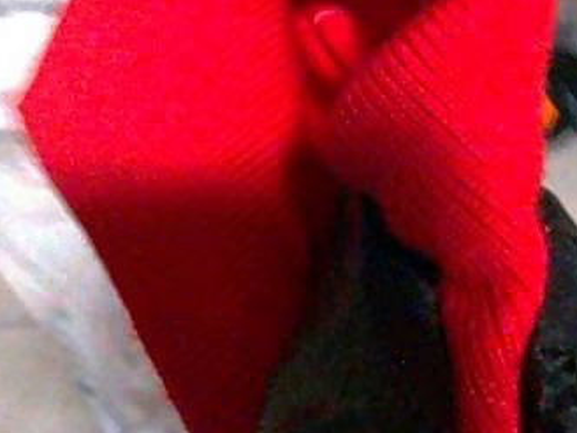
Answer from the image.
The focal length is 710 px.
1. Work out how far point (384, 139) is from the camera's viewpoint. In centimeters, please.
About 6 centimetres
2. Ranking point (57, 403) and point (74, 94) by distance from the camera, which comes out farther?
Point (57, 403)
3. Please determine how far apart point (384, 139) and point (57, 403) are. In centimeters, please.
About 82 centimetres
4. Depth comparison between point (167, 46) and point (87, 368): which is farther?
Point (87, 368)
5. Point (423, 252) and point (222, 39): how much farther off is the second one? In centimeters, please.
About 4 centimetres
